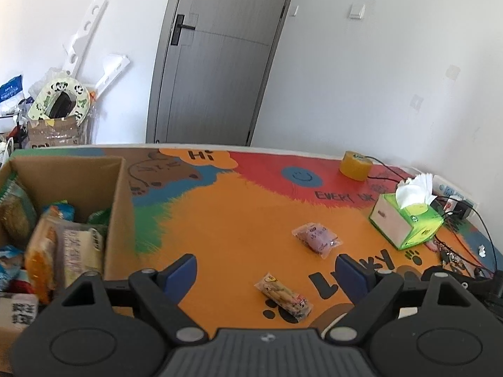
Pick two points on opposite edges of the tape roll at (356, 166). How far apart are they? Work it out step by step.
Real size ≈ 7.6 cm
Edge pixels: (341, 160), (369, 172)
Apparent size = √((369 - 341)² + (172 - 160)²) = 30 px
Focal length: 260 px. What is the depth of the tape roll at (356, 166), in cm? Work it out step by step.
Distance = focal length × real size / apparent size = 260 × 7.6 / 30 = 65.9 cm
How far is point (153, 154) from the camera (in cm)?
47.7
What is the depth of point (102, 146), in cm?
45.4
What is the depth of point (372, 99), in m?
1.03
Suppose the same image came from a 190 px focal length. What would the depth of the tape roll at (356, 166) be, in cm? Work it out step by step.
Distance = focal length × real size / apparent size = 190 × 7.6 / 30 = 48.1 cm
